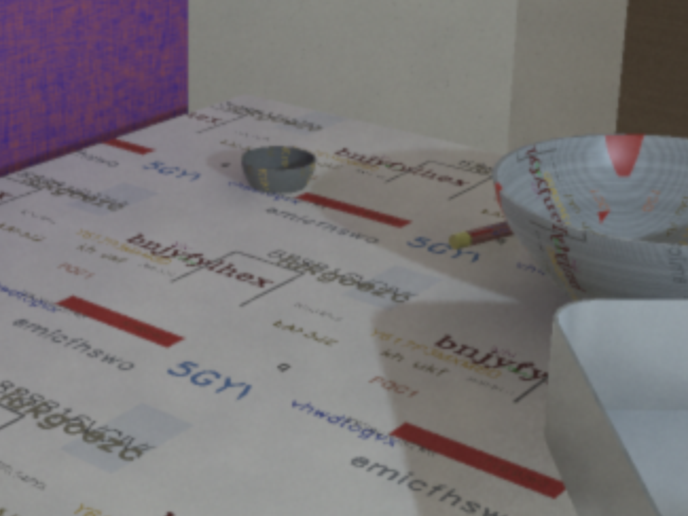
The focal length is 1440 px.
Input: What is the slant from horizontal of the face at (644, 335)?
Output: approximately 90 degrees
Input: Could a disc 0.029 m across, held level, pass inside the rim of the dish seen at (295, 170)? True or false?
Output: true
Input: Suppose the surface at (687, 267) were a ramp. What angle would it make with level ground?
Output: approximately 69 degrees
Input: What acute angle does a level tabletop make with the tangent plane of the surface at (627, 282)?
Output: approximately 57 degrees
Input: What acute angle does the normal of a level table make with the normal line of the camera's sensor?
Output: approximately 67 degrees
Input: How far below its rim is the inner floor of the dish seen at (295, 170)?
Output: approximately 0.014 m
